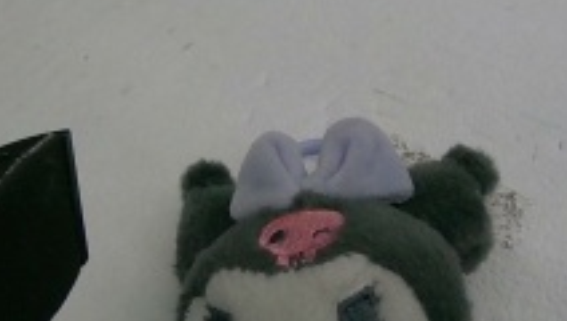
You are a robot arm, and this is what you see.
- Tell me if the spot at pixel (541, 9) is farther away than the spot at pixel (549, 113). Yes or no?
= yes
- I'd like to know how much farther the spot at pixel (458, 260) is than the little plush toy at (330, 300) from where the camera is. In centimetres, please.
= 2.0
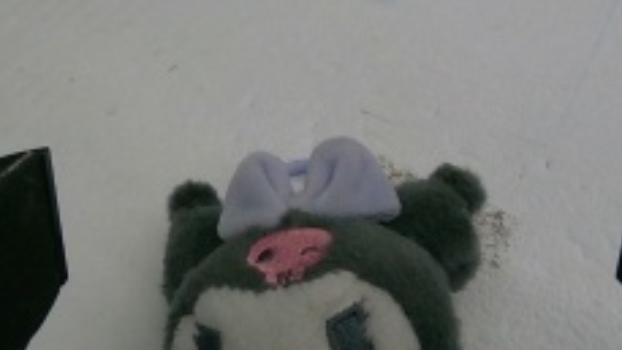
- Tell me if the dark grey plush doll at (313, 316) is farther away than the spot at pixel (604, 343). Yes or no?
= no
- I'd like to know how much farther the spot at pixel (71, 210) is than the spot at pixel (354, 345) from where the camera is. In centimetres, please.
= 9.2
